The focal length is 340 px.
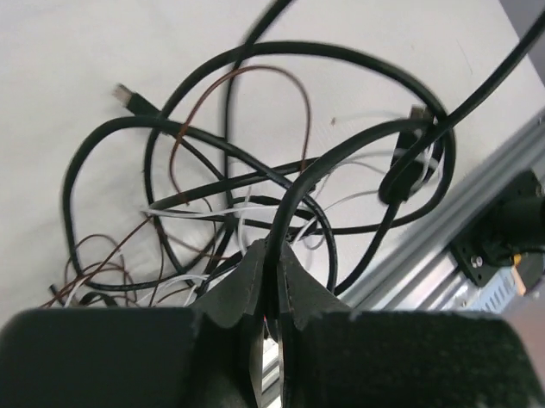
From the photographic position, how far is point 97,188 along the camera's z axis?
28.3 centimetres

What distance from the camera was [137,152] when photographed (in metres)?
0.300

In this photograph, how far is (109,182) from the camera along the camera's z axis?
0.287 meters

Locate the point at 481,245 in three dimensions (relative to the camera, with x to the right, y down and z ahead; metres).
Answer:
(0.264, 0.053, 0.420)

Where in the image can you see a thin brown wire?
[259, 67]

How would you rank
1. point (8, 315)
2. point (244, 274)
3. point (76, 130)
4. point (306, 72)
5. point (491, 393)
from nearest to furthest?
point (491, 393)
point (244, 274)
point (8, 315)
point (76, 130)
point (306, 72)

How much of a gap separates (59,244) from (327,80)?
1.029ft

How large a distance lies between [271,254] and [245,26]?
32.0 centimetres

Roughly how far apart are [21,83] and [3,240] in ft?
0.418

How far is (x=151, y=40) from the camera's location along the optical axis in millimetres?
320

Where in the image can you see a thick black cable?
(294, 191)

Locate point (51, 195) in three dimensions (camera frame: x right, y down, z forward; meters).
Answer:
(-0.178, -0.007, 0.270)

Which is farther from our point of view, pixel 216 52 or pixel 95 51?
pixel 216 52

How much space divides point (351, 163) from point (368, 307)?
0.159 meters

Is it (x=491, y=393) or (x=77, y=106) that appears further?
(x=77, y=106)

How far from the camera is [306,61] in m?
0.381

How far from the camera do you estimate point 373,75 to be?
1.360 feet

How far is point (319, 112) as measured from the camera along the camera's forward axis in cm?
37.7

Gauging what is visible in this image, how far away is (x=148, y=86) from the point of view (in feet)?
1.026
